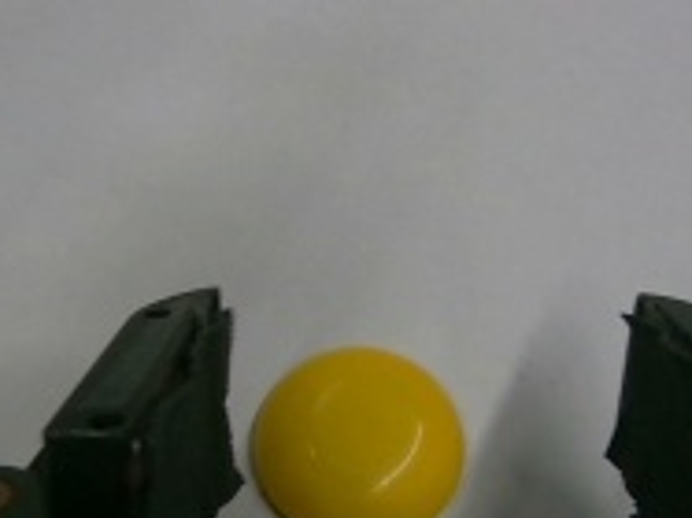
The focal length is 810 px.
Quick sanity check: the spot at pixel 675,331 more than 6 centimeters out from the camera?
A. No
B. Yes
B
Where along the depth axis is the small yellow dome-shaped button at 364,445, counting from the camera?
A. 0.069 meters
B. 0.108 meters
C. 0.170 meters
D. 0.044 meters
B
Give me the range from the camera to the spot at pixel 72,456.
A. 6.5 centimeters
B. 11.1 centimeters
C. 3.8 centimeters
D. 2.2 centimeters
A
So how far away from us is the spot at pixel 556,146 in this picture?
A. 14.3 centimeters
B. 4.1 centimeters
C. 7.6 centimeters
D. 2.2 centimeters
A
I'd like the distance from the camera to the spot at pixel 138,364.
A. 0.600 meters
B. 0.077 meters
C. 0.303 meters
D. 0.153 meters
B
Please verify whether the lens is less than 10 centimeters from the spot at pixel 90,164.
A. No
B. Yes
A
